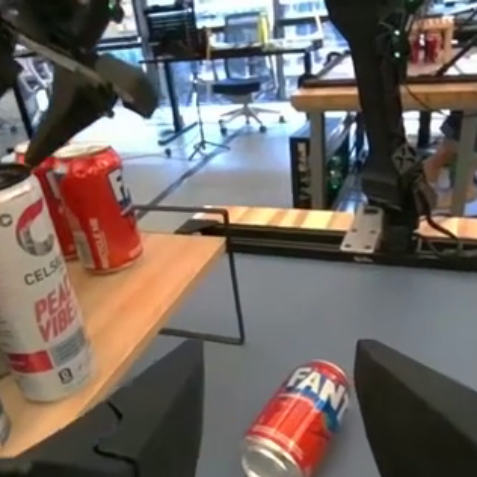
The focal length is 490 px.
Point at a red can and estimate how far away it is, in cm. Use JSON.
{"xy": [292, 432], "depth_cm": 39.9}
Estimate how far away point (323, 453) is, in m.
0.419
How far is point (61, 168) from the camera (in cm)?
43.9
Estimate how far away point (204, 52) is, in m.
3.451
